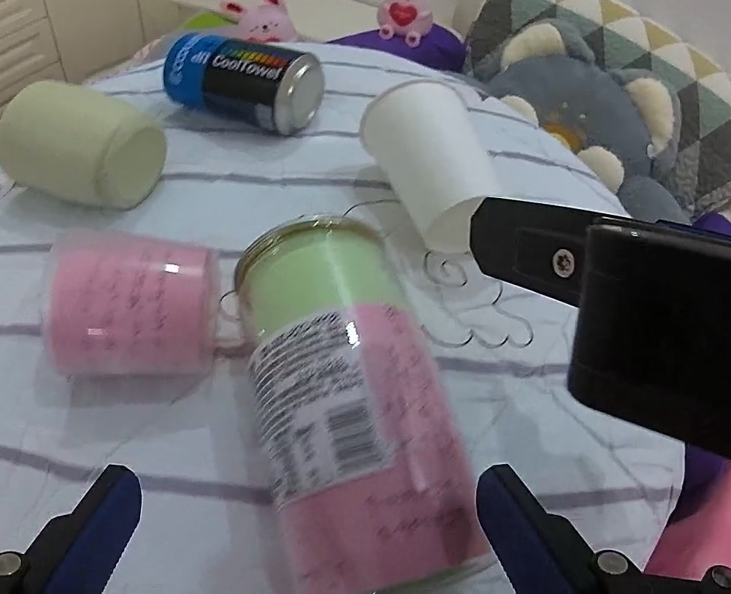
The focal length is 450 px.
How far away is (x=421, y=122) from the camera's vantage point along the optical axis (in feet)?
0.766

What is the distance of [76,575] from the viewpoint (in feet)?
0.205

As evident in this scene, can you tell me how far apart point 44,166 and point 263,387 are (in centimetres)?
20.4

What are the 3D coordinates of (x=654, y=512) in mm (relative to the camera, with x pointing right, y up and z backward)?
(148, -99, -170)

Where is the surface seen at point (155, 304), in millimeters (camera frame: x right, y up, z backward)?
(-77, -2, -154)

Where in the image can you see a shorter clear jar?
[130, 314]

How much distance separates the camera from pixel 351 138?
312mm

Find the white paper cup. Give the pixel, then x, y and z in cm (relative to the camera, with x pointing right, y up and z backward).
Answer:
(429, 157), at (3.5, 7.3, -22.8)

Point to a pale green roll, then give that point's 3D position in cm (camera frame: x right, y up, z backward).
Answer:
(79,146), at (-15.6, 9.0, -20.6)

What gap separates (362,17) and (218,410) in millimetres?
1351

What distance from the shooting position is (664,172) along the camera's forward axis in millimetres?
669

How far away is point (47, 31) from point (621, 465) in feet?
6.621

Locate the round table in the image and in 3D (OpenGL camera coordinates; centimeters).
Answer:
(535,449), at (7.8, -6.6, -18.5)

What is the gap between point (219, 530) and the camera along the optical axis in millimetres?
147

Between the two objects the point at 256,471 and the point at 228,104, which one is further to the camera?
the point at 228,104

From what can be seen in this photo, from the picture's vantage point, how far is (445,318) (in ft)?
0.737

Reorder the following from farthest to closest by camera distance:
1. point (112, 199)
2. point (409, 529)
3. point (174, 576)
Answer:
point (112, 199) → point (174, 576) → point (409, 529)

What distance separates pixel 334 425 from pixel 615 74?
859mm

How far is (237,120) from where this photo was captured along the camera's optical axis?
1.003 ft

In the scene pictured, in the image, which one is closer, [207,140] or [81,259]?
[81,259]

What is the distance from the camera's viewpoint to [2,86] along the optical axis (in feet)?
3.848
